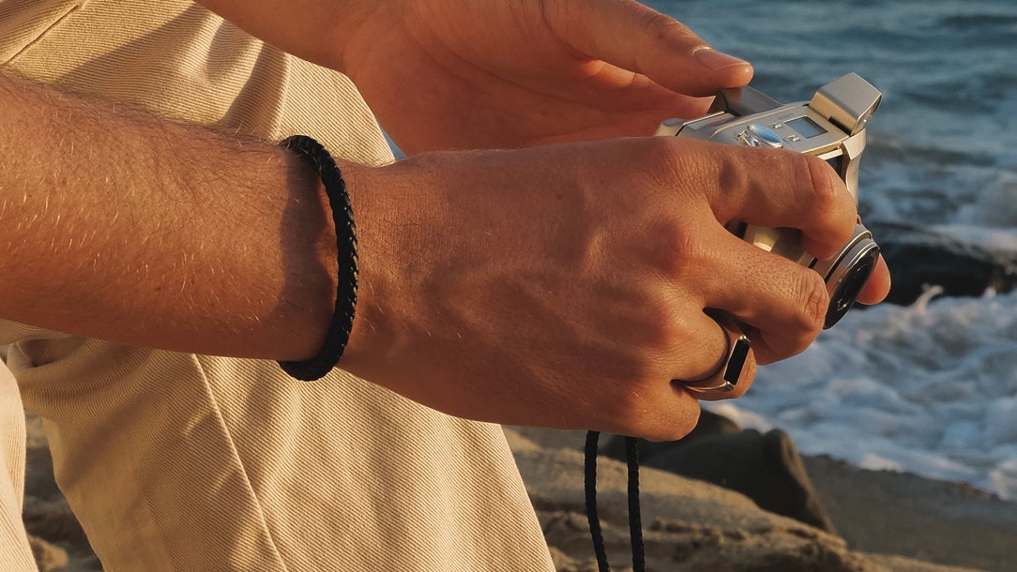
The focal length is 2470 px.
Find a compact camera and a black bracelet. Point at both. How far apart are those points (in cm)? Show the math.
Compact camera: at (811, 138), depth ≈ 70.5 cm
Black bracelet: at (343, 257), depth ≈ 64.3 cm
Difference in the image plane ≈ 13.8 cm
Depth difference = 70.5 − 64.3 = 6.2 cm
Distance = √(difference in the image plane² + depth difference²) = √(13.8² + 6.2²) = 15.1 cm
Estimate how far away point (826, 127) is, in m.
0.711
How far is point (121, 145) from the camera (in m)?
0.640
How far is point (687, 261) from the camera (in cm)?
65.8
